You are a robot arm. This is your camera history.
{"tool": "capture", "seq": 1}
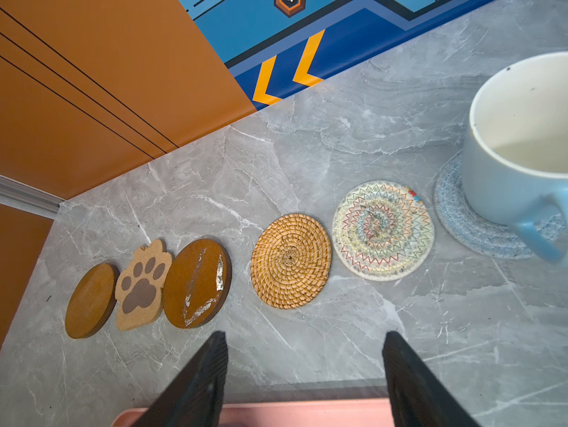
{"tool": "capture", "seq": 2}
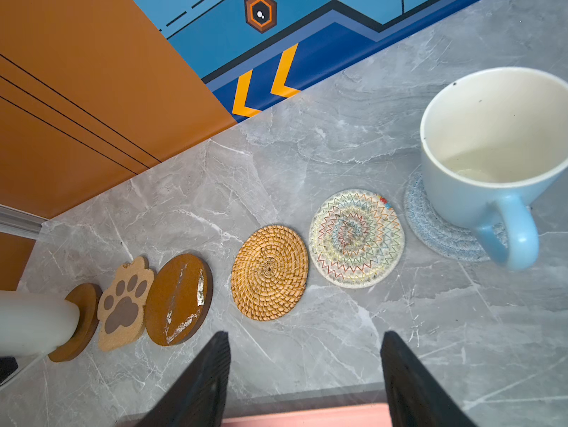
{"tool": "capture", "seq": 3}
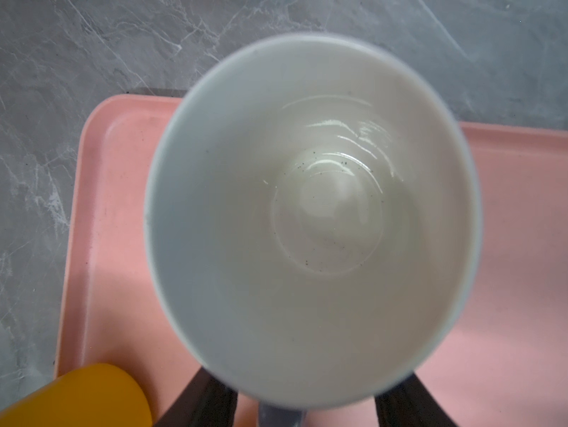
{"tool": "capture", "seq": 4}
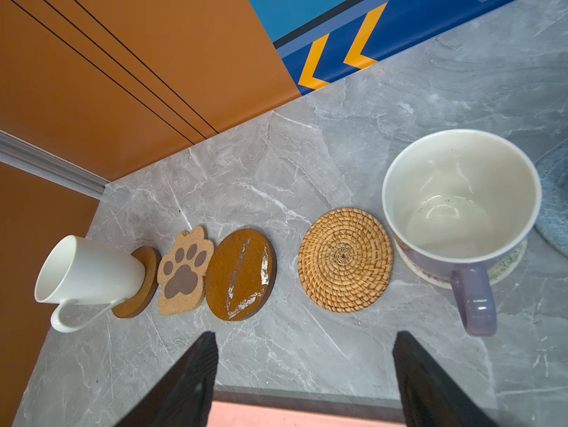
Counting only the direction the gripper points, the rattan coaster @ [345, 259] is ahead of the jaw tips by 145 mm.
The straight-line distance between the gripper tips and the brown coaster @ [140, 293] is 398 mm.
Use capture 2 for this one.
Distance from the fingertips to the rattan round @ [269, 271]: 200 mm.
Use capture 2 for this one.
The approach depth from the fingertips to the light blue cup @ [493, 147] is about 138 mm.
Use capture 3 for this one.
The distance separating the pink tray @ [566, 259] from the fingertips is 137 mm.
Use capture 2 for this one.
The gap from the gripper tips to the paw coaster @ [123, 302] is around 395 mm.
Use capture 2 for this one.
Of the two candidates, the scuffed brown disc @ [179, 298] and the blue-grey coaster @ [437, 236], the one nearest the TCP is the blue-grey coaster.
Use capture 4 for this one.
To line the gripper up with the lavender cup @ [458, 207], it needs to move 143 mm to the right.
